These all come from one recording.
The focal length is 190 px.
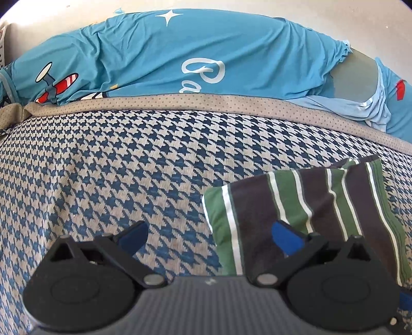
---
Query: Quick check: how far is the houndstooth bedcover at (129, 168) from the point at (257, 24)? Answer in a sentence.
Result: The houndstooth bedcover at (129, 168) and the point at (257, 24) sit about 12.3 in from each other.
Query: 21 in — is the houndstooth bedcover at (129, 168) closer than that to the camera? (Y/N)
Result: Y
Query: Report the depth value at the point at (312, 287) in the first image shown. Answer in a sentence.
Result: The z-distance from the camera to the point at (312, 287) in the first image shown is 2.1 in.
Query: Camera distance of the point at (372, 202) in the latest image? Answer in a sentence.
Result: The depth of the point at (372, 202) in the latest image is 7.1 in.
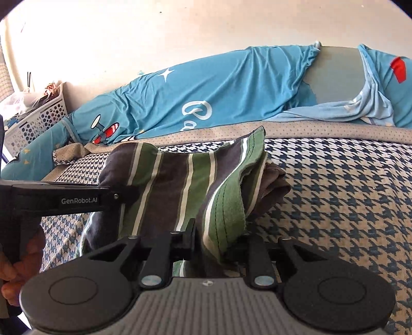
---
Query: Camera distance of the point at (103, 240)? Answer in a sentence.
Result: The distance from the camera to the point at (103, 240) is 5.9 in.
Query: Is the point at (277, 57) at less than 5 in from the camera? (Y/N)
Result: N
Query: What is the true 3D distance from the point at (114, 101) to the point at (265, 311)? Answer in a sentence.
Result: Going straight from the point at (114, 101) to the point at (265, 311) covers 23.8 in.
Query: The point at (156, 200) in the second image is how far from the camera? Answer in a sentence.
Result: The z-distance from the camera to the point at (156, 200) in the second image is 7.6 in.
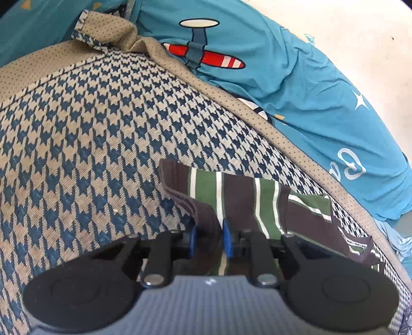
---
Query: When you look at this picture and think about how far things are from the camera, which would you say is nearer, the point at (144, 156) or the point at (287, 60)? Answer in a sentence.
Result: Comparing how far the point at (144, 156) and the point at (287, 60) are from the camera, the nearer is the point at (144, 156).
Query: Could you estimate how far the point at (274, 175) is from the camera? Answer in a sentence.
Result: Measured from the camera, the point at (274, 175) is 10.5 in away.
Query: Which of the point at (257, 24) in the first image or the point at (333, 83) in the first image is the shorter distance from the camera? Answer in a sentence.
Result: Comparing the point at (257, 24) in the first image and the point at (333, 83) in the first image, the smaller distance from the camera belongs to the point at (257, 24) in the first image.
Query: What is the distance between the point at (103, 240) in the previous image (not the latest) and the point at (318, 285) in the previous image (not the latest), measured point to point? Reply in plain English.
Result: Straight-line distance, the point at (103, 240) in the previous image (not the latest) to the point at (318, 285) in the previous image (not the latest): 6.6 in.
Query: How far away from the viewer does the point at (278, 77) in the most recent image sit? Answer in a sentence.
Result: The depth at the point at (278, 77) in the most recent image is 10.7 in.
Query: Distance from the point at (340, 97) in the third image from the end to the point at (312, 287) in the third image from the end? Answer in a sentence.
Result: The real-world distance between the point at (312, 287) in the third image from the end and the point at (340, 97) in the third image from the end is approximately 15.2 in.
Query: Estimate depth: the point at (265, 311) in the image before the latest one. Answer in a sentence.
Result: The camera sees the point at (265, 311) in the image before the latest one at a depth of 1.7 in.
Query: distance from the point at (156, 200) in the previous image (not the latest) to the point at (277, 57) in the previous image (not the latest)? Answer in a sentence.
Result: The point at (156, 200) in the previous image (not the latest) and the point at (277, 57) in the previous image (not the latest) sit about 13.3 in from each other.
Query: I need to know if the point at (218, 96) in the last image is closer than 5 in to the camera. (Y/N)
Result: N
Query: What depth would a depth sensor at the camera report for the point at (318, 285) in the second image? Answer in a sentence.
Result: Seen from the camera, the point at (318, 285) in the second image lies at a depth of 1.9 in.
